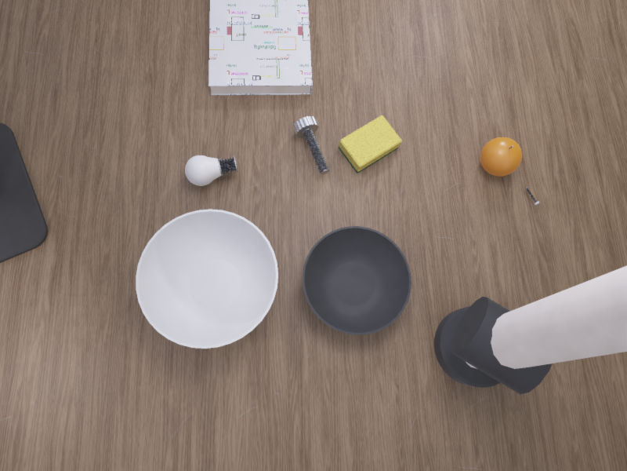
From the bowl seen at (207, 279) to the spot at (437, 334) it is 14 inches.
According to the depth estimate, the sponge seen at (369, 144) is 28 inches from the camera.
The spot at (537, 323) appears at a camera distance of 18 inches.
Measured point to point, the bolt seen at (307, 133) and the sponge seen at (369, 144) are 4 inches apart.
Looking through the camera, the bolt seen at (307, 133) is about 28 inches away.
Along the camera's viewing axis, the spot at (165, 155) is 28 inches out.
